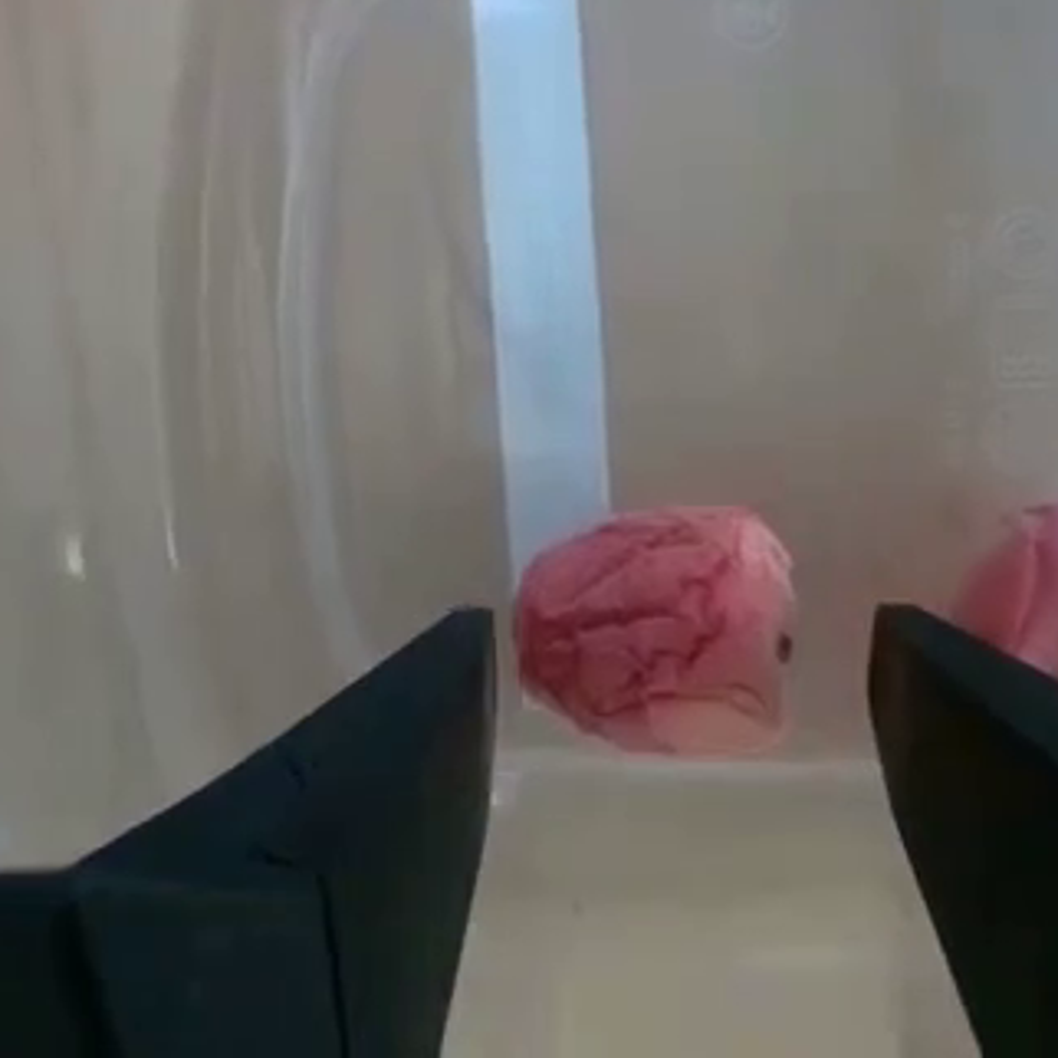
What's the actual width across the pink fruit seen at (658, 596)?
I'd estimate 3.0 centimetres.
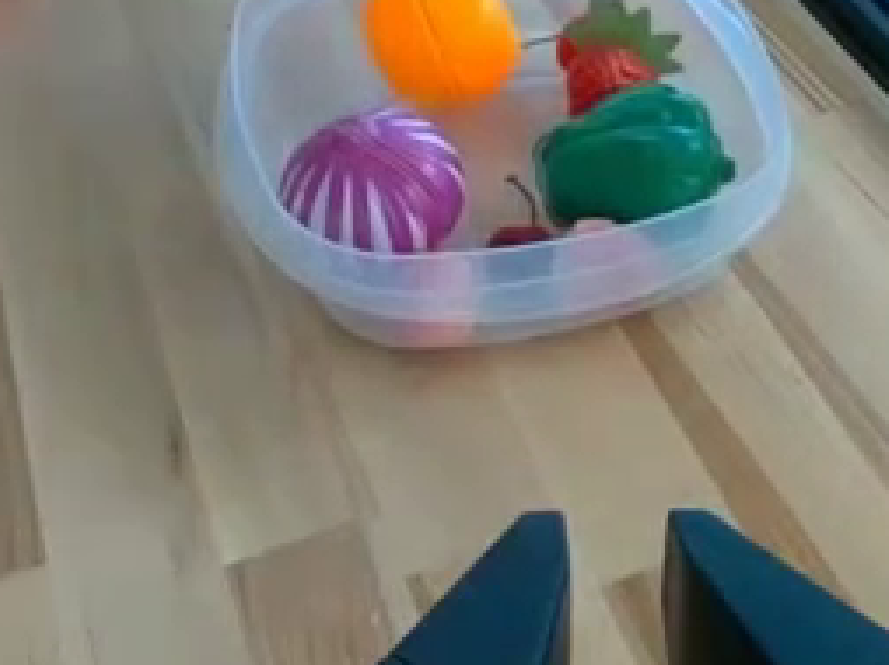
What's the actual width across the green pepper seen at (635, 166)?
I'd estimate 5.6 centimetres.
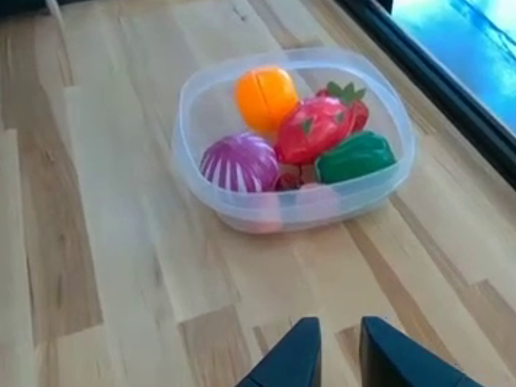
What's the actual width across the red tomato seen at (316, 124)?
I'd estimate 3.8 centimetres.
